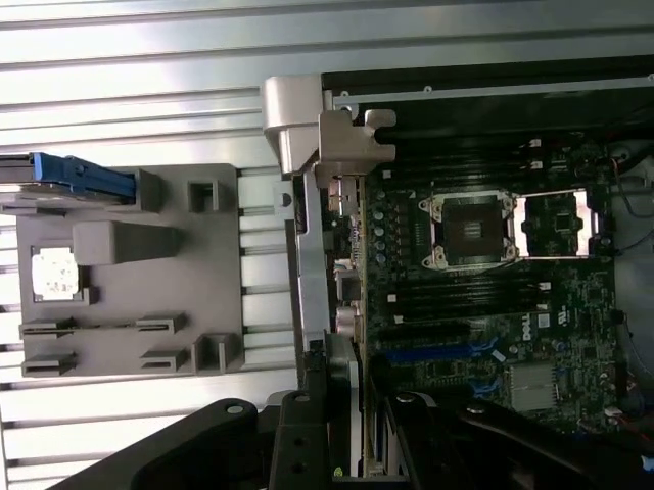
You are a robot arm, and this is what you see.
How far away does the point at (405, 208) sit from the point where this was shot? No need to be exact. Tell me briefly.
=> The range from the camera to the point at (405, 208) is 38 centimeters.
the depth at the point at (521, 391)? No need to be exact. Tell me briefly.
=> The camera is separated from the point at (521, 391) by 39 centimeters.
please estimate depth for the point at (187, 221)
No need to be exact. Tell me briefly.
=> Along the camera's viewing axis, the point at (187, 221) is 40 centimeters out.
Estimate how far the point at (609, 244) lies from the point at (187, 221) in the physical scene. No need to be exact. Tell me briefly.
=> Between the point at (187, 221) and the point at (609, 244), the distance is 42 centimeters.
